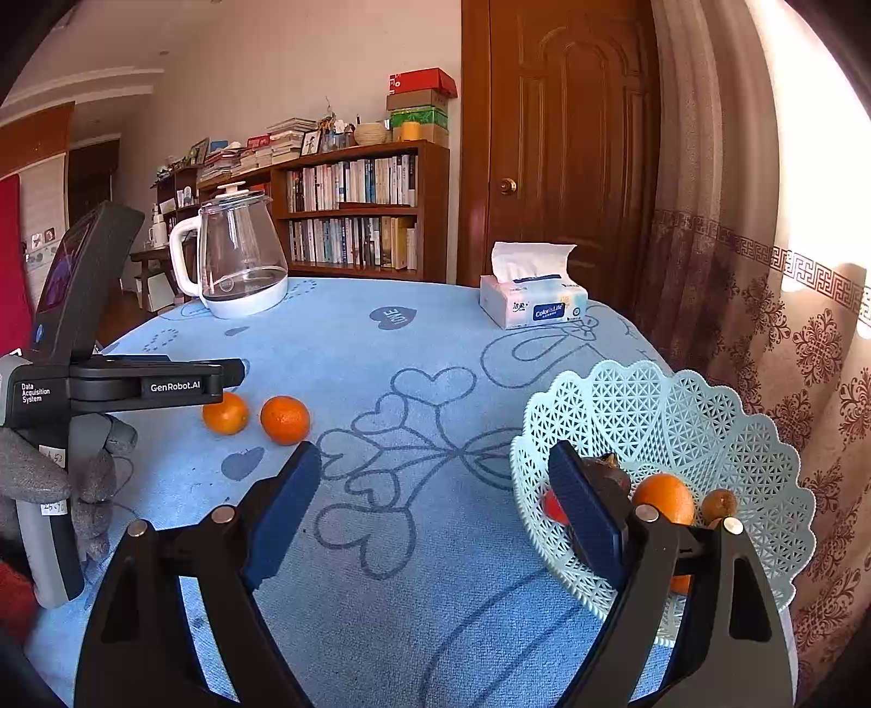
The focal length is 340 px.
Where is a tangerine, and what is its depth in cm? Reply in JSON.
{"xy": [286, 419], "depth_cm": 22.2}
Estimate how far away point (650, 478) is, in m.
0.160
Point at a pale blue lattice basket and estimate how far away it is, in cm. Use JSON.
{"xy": [681, 426], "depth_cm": 20.8}
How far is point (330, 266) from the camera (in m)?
1.467
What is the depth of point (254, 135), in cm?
143.9
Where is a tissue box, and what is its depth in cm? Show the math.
Position in the image: (549, 298)
Endpoints: (533, 278), (533, 326)
Apparent size = 326 - 278 = 48 px
Physical size ≈ 6.2 cm
Distance = focal length · physical size / apparent size = 340 · 6.2 / 48 = 43.9 cm
